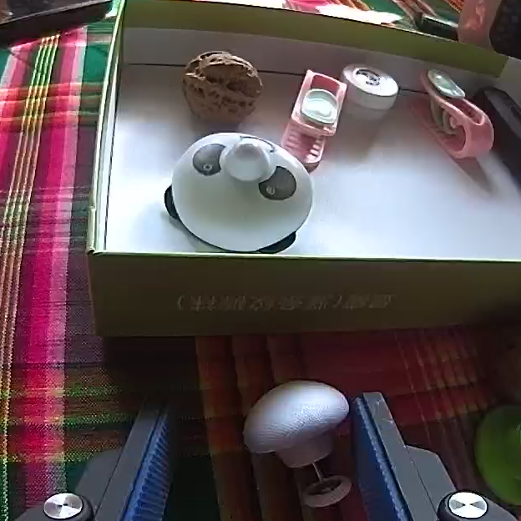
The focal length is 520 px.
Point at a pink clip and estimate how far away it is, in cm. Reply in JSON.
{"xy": [317, 116], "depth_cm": 18.1}
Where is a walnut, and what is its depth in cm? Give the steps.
Position in the image: (223, 87)
Edge pixels: (193, 114), (247, 61)
Size in the image = sqrt((247 - 193)**2 + (114 - 61)**2) = 76 px
True size ~ 2.9 cm
Distance from the camera = focal length * true size / size in the image = 520 * 2.9 / 76 = 19.8 cm
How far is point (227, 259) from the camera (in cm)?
11.5
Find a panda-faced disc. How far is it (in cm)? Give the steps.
Position in the image: (242, 189)
Edge pixels: (173, 170), (306, 217)
Size in the image = sqrt((306 - 173)**2 + (217 - 170)**2) = 141 px
True size ~ 4.5 cm
Distance from the camera = focal length * true size / size in the image = 520 * 4.5 / 141 = 16.6 cm
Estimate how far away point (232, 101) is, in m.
0.189
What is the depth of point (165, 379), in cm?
13.5
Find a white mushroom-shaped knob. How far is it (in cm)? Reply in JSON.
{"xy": [296, 427], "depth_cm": 10.9}
